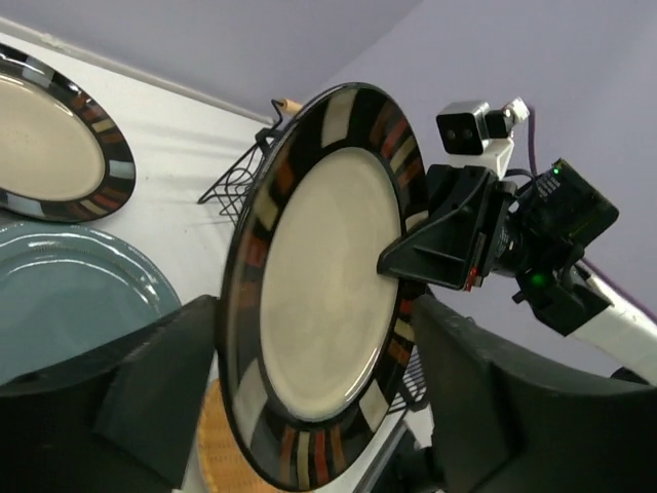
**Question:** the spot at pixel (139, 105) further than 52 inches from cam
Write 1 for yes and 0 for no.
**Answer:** 0

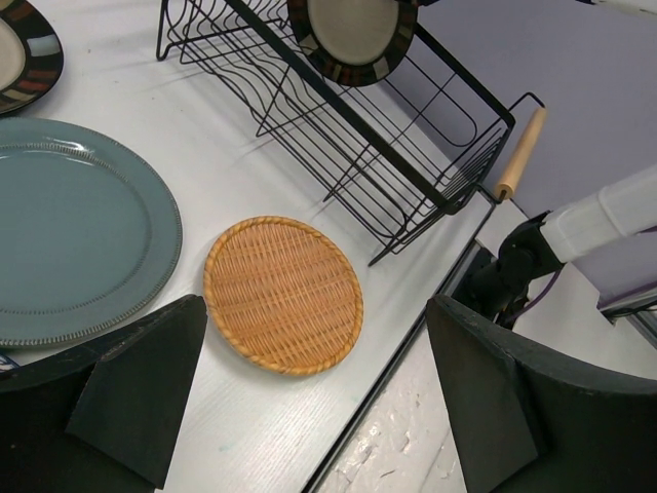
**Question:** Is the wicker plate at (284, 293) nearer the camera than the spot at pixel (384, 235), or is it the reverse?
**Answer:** wicker plate at (284, 293)

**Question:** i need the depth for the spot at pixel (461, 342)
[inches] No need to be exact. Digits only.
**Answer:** 4

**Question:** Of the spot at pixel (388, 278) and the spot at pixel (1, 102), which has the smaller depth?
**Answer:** spot at pixel (1, 102)

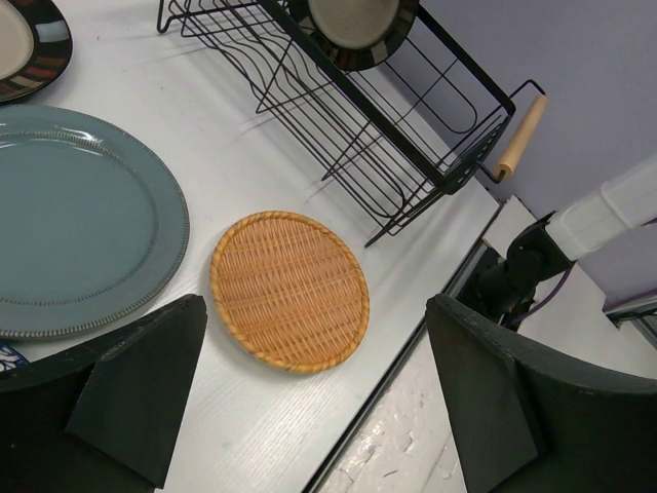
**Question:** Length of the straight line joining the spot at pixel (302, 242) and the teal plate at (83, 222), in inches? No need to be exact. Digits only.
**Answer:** 8

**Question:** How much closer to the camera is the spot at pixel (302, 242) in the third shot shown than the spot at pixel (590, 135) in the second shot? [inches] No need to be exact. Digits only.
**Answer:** 9

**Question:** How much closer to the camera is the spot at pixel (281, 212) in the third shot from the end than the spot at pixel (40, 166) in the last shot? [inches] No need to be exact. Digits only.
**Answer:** 7

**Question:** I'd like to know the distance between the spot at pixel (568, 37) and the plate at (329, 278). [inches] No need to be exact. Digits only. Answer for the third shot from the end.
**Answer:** 32

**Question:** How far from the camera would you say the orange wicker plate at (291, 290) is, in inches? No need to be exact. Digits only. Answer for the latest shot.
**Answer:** 17

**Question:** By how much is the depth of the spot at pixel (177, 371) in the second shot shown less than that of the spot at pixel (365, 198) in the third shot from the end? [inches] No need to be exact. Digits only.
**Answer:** 5

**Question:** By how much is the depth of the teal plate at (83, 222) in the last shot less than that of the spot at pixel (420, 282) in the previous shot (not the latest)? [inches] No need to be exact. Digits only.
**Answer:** 8

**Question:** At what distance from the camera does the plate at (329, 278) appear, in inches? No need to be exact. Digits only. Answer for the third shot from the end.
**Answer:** 10

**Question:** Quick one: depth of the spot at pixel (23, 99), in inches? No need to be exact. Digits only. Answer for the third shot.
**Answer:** 15

